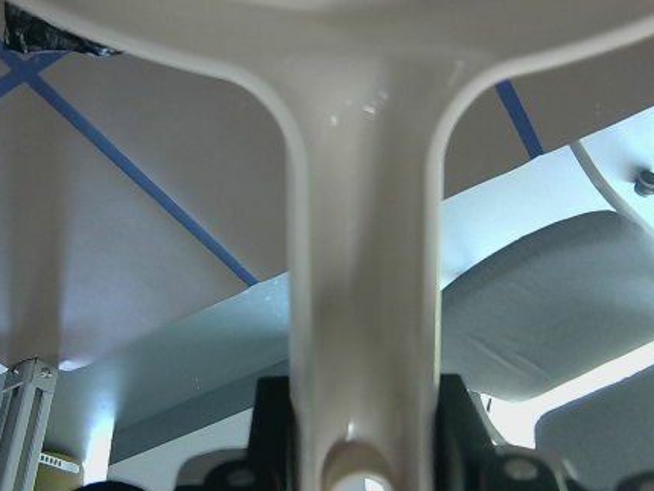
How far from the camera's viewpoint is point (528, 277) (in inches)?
49.33

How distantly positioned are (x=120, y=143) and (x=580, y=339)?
3.787 feet

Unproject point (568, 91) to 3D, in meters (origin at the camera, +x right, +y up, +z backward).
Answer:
(0.154, 0.098, -0.457)

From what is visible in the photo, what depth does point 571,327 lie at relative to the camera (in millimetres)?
1365

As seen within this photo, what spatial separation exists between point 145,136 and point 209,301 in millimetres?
170

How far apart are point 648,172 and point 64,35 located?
5.530 ft

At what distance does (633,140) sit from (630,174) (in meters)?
0.104

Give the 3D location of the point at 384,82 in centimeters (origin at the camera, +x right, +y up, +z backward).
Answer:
(1.2, 3.4, -15.1)

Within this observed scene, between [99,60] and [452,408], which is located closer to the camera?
[452,408]

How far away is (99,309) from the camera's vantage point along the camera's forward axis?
1.887ft

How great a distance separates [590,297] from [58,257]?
103.6 centimetres

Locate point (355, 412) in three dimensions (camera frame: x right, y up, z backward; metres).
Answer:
(0.006, -0.034, -0.146)

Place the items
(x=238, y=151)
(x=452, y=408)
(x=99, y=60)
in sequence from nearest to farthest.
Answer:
(x=452, y=408) → (x=99, y=60) → (x=238, y=151)

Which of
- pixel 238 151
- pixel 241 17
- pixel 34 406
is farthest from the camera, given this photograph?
pixel 34 406

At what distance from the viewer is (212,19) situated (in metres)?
0.168

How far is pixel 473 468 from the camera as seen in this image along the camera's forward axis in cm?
11.7

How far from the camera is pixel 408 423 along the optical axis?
0.142 meters

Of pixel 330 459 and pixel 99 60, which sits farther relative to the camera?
pixel 99 60

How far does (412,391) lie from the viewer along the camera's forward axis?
142mm

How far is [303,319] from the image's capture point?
0.480 ft

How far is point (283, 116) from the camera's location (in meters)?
0.148

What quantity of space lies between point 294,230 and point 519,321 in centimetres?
125.4

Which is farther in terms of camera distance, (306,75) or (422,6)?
(422,6)
